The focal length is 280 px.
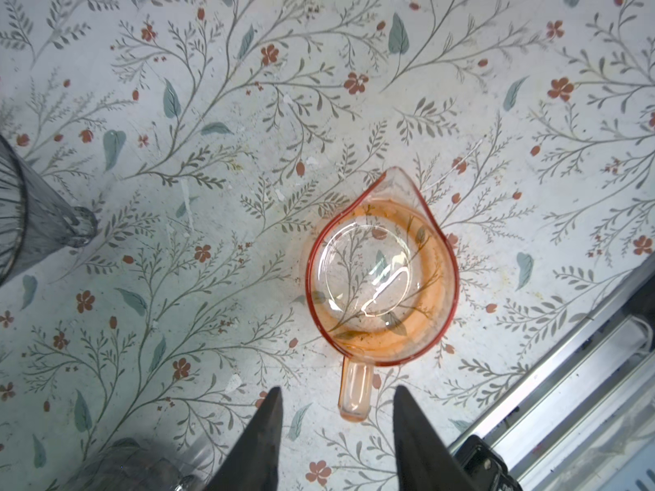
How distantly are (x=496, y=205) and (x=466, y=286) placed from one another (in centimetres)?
6.5

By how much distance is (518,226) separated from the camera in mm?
212

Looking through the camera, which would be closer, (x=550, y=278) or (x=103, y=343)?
(x=550, y=278)

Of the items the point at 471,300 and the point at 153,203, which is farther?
the point at 153,203

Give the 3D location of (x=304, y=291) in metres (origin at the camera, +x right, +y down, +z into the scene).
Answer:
(-0.018, 0.034, 0.222)

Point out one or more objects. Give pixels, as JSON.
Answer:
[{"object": "orange glass pitcher", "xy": [381, 272]}]

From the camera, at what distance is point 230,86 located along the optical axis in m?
0.233

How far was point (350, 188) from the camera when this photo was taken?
22.3cm

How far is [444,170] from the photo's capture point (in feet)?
0.715

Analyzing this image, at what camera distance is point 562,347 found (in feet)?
0.675

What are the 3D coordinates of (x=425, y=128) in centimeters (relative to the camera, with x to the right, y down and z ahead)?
(7.9, -8.9, 22.0)

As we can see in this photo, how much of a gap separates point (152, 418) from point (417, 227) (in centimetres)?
25.6

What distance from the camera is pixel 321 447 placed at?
0.216 metres

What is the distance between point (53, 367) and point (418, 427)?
11.80 inches

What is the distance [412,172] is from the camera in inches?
8.65

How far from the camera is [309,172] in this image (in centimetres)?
22.6

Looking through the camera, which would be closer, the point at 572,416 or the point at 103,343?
the point at 572,416

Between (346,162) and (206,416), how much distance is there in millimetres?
221
